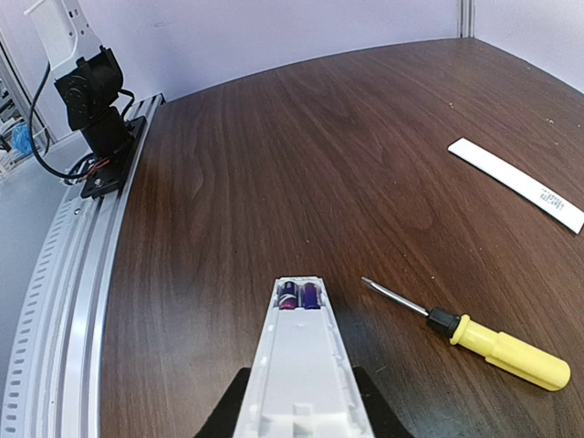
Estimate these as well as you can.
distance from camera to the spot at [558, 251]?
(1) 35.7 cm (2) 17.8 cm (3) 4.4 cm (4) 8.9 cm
2
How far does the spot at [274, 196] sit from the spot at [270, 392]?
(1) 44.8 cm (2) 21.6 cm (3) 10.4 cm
2
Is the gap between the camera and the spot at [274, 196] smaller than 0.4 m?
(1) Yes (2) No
1
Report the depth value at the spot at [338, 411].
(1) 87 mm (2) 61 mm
2
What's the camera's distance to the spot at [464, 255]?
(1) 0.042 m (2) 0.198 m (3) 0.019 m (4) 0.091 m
2
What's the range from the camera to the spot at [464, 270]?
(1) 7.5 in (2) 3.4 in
1
